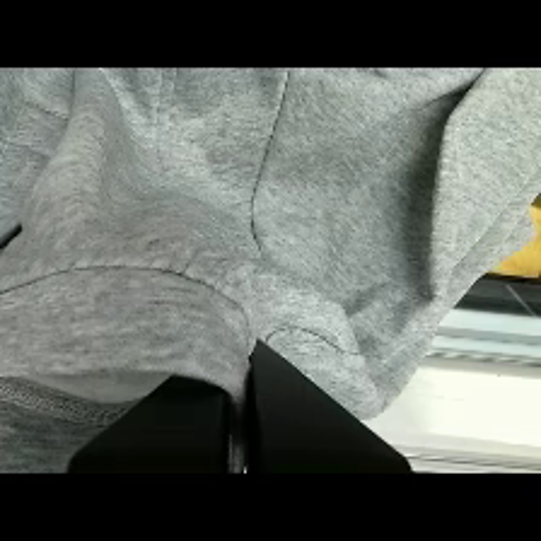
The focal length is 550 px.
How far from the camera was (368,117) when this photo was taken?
28.3 cm

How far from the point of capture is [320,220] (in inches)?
12.22

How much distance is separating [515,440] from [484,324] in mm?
107

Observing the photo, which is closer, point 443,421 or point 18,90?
point 18,90

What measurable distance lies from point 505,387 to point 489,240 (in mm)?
139

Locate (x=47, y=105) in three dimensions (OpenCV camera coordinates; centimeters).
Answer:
(-9.0, -9.3, 26.6)

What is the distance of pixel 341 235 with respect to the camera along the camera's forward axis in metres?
0.31

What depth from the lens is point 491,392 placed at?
404mm

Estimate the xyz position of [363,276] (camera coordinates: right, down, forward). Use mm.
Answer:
(73, -13, 315)

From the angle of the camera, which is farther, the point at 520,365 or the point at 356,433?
the point at 520,365

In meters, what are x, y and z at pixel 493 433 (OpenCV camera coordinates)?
(0.196, 0.102, 0.420)

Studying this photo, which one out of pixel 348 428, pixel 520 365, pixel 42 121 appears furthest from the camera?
pixel 520 365

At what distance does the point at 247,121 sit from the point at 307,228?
0.220 feet

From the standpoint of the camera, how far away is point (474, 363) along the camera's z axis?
1.295 ft

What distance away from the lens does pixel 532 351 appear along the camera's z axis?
1.280ft

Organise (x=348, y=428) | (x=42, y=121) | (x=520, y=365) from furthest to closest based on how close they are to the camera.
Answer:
(x=520, y=365) → (x=42, y=121) → (x=348, y=428)

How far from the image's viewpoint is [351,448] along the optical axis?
0.11 meters

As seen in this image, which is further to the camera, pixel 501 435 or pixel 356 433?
pixel 501 435

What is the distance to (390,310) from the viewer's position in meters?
0.32

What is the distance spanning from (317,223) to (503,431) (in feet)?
0.78

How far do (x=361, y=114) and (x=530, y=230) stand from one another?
0.418 ft

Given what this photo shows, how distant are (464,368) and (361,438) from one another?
316 millimetres

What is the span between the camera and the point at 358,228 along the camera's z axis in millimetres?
312
